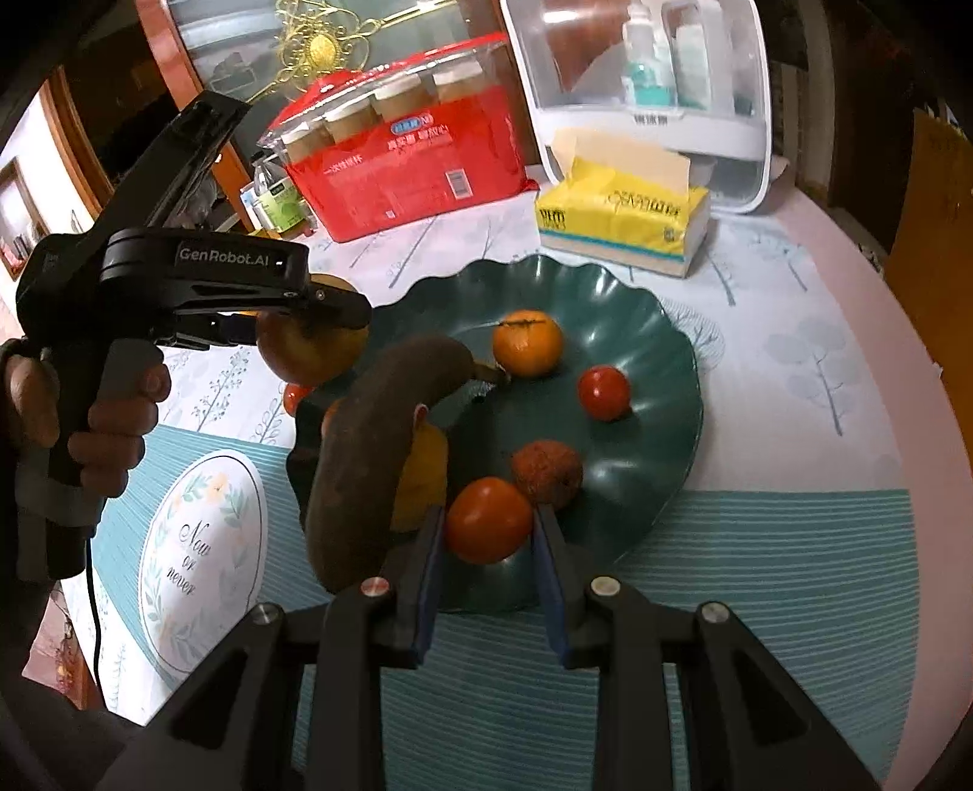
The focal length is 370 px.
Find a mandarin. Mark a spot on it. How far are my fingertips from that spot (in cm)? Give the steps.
Where the fingertips would meet: pixel (491, 521), depth: about 12.9 cm
Mandarin: pixel (526, 341), depth: about 19.5 cm
Forward = object depth - fingertip depth = 19.5 - 12.9 = 6.6 cm
Right of the fingertips: about 2.0 cm
Down from the fingertips: about -7.8 cm
Straight-line distance = sqrt(forward^2 + right^2 + down^2) = sqrt(6.6^2 + 2.0^2 + (-7.8)^2) = 10.4 cm
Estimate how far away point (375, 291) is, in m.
0.347
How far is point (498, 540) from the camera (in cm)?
11.0
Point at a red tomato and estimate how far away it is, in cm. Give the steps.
Location: (604, 393)
Edges: (603, 364), (605, 422)
Size in the image = sqrt((605 - 603)^2 + (422 - 364)^2) = 58 px
True size: about 2.9 cm
Depth = focal length * true size / size in the image = 370 * 2.9 / 58 = 18.5 cm
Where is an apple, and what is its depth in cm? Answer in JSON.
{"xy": [311, 353], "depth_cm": 17.8}
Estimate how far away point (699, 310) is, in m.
0.225
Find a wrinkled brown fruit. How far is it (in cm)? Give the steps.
Location: (548, 472)
Edges: (511, 465), (582, 481)
Size in the image = sqrt((582 - 511)^2 + (481 - 465)^2) = 73 px
True size: about 3.2 cm
Depth = focal length * true size / size in the image = 370 * 3.2 / 73 = 16.2 cm
